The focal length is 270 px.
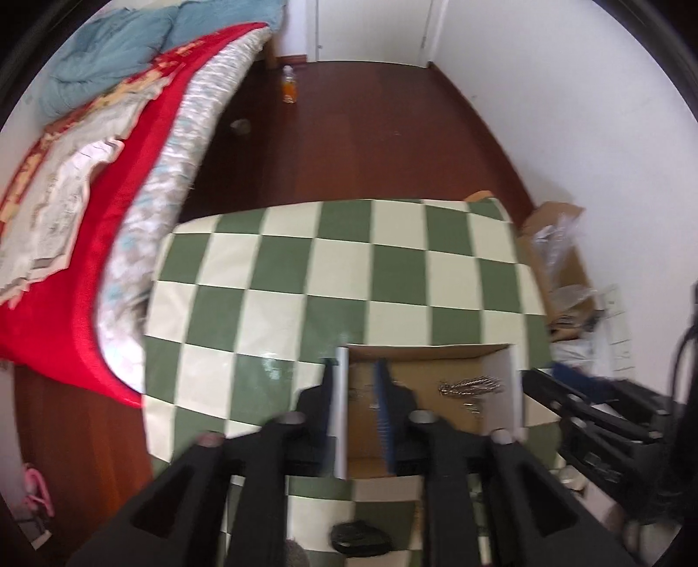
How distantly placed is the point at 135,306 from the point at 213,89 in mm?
626

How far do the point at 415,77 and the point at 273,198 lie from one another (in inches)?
56.92

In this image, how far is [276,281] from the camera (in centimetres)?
31.1

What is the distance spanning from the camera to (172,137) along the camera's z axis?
0.40 metres

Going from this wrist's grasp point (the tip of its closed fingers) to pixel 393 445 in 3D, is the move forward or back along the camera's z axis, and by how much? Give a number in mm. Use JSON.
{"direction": "back", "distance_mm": 56}

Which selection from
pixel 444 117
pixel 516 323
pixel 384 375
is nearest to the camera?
pixel 384 375

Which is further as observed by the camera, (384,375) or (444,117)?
(444,117)

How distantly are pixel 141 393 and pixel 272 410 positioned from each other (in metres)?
0.26

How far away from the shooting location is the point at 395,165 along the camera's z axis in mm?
976

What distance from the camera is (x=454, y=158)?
102.9cm

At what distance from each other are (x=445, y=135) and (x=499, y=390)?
1.27m

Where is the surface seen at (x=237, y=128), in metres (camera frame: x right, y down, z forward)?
(-0.526, -0.774, 0.980)

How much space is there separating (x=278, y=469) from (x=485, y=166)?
4.424 ft

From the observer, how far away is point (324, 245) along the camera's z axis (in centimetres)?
33.1

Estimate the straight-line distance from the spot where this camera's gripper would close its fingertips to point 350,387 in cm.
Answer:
15.4

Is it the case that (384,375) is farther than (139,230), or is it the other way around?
(139,230)

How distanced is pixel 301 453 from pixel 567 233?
0.95 m

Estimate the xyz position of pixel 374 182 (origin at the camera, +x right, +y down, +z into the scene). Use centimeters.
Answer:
(8.9, -41.8, 92.9)

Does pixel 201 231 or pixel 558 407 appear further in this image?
pixel 201 231

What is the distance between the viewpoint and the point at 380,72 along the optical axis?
4.423 feet

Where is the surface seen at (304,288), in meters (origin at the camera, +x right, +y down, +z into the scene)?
(-0.054, -0.008, 0.309)

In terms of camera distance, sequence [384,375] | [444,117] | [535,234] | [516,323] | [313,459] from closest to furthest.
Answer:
1. [313,459]
2. [384,375]
3. [516,323]
4. [535,234]
5. [444,117]

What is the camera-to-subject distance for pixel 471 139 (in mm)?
1112

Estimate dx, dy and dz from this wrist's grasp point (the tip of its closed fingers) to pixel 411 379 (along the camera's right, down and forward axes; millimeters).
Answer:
(66, 57, 148)

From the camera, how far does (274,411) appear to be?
259mm

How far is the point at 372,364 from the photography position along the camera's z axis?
0.28 m

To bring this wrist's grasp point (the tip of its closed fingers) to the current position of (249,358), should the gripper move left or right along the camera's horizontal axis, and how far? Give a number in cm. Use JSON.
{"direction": "left", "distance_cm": 11.2}
